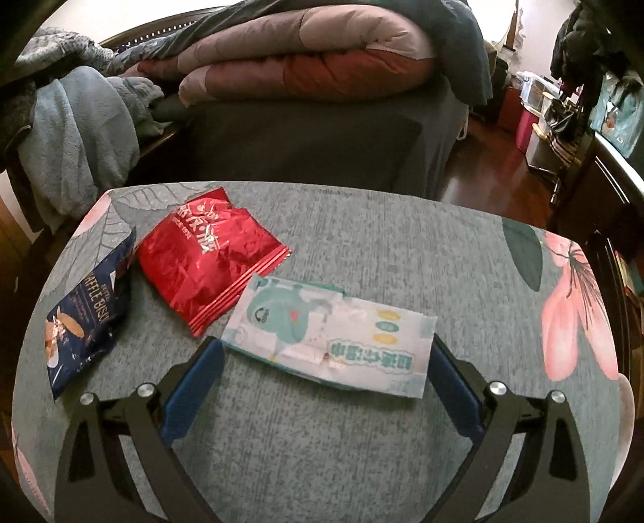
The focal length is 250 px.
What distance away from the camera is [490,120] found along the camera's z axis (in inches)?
64.75

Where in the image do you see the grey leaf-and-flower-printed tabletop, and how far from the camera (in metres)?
(322,462), 0.082 metres

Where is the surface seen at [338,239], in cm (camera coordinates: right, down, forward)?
(1.0, -1.7, 15.4)

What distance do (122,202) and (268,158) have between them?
0.298m

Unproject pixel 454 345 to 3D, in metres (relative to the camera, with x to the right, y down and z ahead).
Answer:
(0.069, 0.041, 0.112)

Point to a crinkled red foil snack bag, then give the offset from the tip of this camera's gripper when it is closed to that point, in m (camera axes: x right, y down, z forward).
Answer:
(209,257), offset (-0.063, -0.042, -0.005)

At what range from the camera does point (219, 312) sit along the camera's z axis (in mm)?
122

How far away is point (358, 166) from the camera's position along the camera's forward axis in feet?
1.160

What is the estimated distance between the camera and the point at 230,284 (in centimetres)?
12.7

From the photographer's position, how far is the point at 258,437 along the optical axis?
0.088 meters

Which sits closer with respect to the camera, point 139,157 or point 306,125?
point 306,125

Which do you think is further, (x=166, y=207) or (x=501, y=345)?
(x=166, y=207)

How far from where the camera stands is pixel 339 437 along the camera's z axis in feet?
0.292

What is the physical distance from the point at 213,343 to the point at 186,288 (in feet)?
0.117

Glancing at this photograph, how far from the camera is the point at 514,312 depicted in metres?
0.121

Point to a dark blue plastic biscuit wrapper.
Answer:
(84, 318)

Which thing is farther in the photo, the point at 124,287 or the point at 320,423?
the point at 124,287

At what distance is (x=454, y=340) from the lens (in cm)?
11.4

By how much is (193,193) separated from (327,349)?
175mm

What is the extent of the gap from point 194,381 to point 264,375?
0.036 meters
